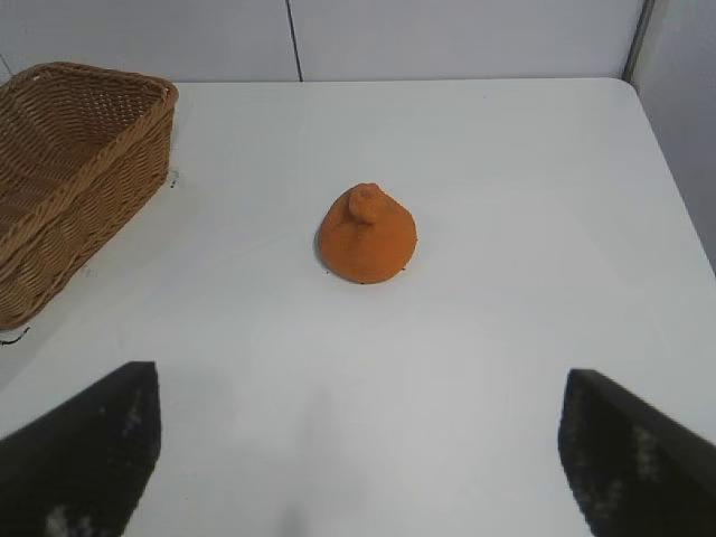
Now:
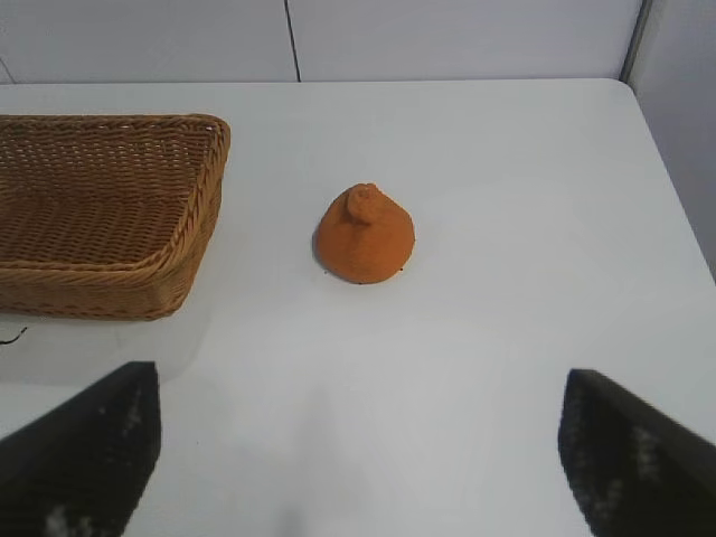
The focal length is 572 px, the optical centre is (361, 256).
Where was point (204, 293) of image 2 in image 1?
[205, 293]
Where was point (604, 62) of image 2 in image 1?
[607, 61]
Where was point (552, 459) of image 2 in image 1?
[554, 459]
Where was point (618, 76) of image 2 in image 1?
[620, 75]
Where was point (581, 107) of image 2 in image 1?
[583, 107]
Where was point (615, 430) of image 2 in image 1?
on the gripper
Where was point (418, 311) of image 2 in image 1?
[420, 311]
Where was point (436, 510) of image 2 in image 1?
[438, 511]
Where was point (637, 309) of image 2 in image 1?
[639, 309]
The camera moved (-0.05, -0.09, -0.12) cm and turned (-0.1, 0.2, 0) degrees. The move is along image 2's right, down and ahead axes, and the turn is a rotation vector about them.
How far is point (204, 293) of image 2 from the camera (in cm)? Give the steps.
Same point in image 1: (205, 293)
Lens distortion: small
Corrected for the turn = (205, 293) rotated by (0.1, -0.2, 0) degrees = (203, 292)
Shift in x = 203 − 204 = -1 px, too small to triangulate
Depth ≈ 46.8 cm
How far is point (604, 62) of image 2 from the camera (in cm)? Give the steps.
Same point in image 1: (607, 61)
Lens distortion: small
Corrected for the turn = (607, 61) rotated by (0.1, -0.2, 0) degrees = (605, 60)
Shift in y = 60 − 62 = -2 px, too small to triangulate
Depth ≈ 65.1 cm
